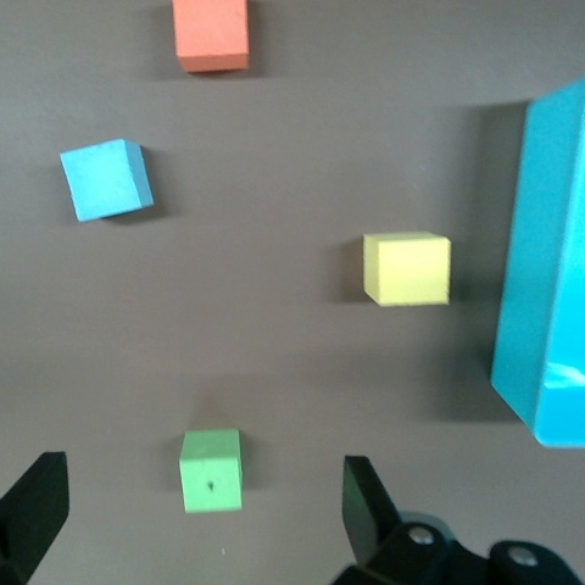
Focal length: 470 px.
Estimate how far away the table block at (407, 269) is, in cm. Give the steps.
True span ≈ 7.7 cm
Edge pixels: (365, 269), (449, 269)
Apparent span = 449 − 365 = 84 px
Depth = focal length × true span / apparent span = 470 × 7.7 / 84 = 43.1 cm
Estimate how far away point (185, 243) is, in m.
0.489
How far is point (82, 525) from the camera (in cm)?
57.3
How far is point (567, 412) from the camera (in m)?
0.471
